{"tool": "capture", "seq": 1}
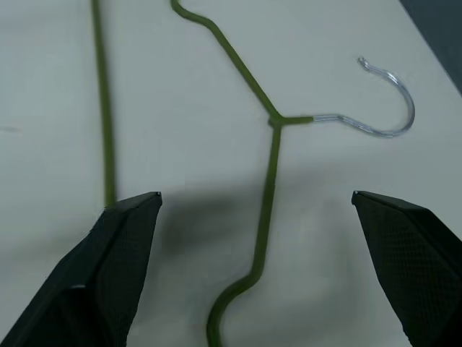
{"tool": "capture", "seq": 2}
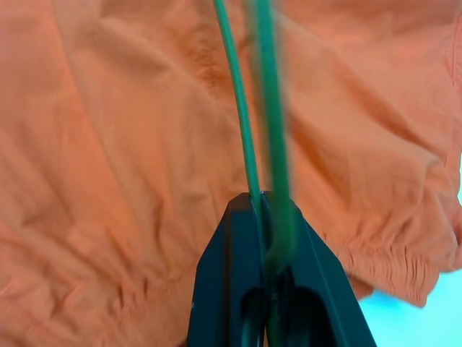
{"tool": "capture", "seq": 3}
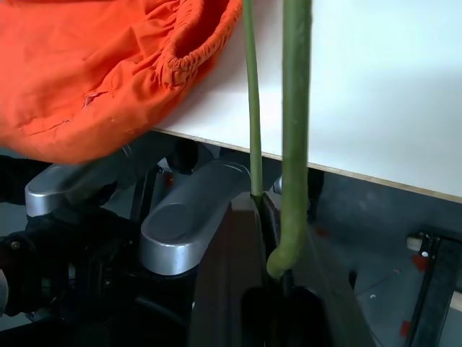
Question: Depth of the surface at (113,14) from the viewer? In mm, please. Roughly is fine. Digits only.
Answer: 201

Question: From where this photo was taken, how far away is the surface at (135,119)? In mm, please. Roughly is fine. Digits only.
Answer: 183

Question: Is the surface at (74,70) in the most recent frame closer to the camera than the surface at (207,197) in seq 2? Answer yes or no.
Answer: No.

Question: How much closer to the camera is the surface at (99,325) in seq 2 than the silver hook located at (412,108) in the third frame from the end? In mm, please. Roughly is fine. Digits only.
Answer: 45

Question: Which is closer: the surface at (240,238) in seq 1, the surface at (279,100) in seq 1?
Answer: surface at (240,238) in seq 1

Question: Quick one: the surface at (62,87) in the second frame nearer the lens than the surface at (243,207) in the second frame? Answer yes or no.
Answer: No.

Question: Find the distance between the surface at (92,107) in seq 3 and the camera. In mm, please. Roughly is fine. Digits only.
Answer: 190

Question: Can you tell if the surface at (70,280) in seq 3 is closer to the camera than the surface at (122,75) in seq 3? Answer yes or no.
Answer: No.

